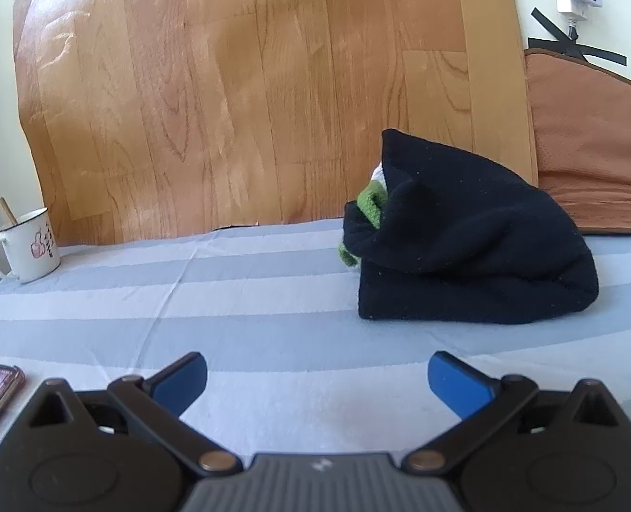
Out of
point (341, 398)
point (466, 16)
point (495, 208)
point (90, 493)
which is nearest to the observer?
point (90, 493)

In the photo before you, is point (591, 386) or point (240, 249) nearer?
point (591, 386)

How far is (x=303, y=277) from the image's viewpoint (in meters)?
0.306

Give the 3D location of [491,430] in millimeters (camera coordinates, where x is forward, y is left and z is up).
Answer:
(63, -38, -38)

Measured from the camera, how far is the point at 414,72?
0.387m

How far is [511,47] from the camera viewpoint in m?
0.354

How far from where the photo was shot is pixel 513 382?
83mm

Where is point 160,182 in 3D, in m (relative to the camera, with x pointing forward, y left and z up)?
(0.448, 0.214, 0.104)

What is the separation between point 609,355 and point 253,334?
253mm

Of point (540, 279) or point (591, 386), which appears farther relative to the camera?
point (540, 279)

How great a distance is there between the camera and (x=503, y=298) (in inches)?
8.82

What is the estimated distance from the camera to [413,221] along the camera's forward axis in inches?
9.82

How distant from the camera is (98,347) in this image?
0.229m

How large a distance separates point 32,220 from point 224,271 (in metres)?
0.293

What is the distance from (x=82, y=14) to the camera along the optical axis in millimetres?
326

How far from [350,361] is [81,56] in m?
0.516

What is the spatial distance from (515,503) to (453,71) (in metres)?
0.461

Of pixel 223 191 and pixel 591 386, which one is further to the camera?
pixel 223 191

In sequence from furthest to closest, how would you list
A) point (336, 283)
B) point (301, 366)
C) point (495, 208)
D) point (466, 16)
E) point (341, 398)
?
1. point (466, 16)
2. point (336, 283)
3. point (495, 208)
4. point (301, 366)
5. point (341, 398)

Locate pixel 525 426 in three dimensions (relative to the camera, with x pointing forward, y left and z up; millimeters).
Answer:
(77, -58, -47)

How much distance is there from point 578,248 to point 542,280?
0.040 meters

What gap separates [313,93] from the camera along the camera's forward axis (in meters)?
0.403

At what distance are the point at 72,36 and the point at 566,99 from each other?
707 millimetres
